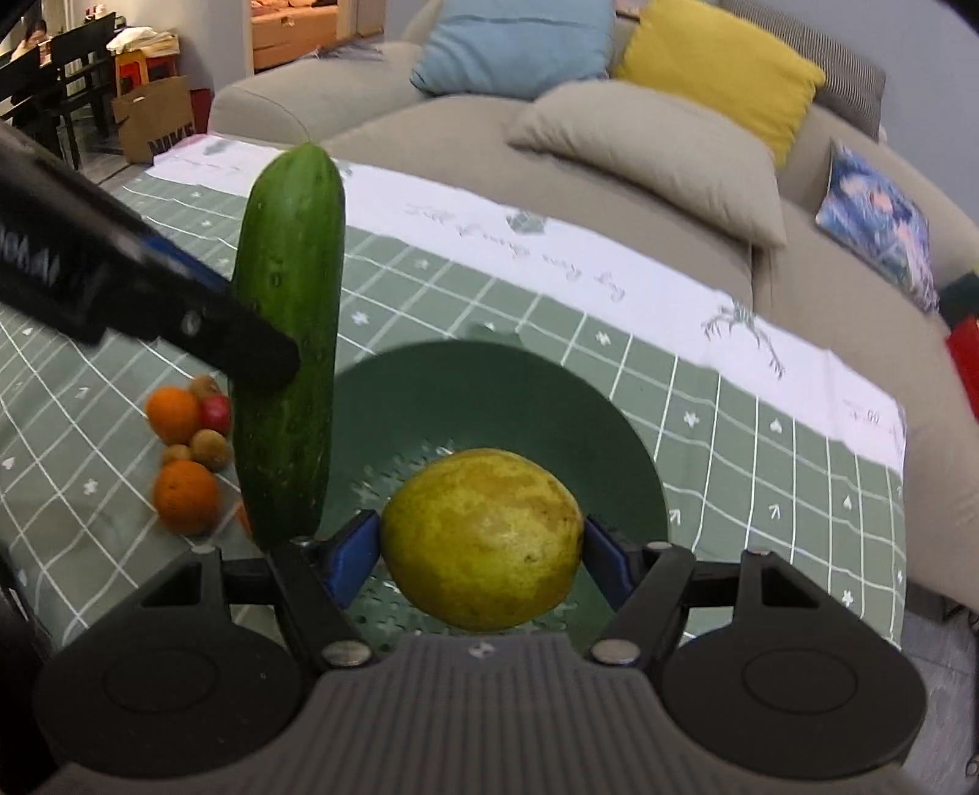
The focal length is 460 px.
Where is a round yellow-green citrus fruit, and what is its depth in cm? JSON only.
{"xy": [481, 536], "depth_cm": 11.4}
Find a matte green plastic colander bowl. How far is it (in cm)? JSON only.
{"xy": [409, 406], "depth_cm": 27.0}
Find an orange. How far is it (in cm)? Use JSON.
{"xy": [171, 410], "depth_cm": 25.9}
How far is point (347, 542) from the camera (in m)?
0.106
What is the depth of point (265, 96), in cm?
63.1
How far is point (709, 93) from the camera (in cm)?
72.1
